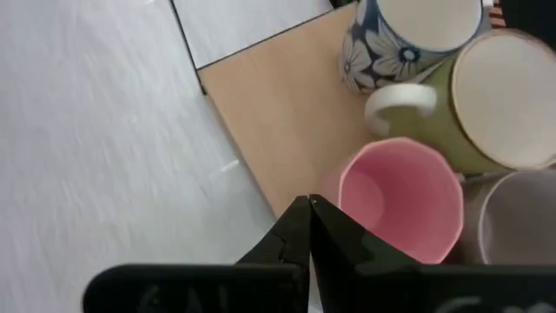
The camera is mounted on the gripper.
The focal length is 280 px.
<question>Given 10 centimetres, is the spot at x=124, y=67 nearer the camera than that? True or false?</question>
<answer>False.</answer>
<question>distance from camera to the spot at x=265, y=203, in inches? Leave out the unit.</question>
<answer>12.3</answer>
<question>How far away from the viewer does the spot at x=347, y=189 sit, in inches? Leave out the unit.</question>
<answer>10.8</answer>
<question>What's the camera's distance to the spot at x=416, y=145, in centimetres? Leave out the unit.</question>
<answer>18.8</answer>
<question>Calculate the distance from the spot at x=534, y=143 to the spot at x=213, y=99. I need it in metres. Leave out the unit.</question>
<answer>0.251</answer>
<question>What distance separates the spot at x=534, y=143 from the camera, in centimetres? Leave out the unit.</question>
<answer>17.8</answer>
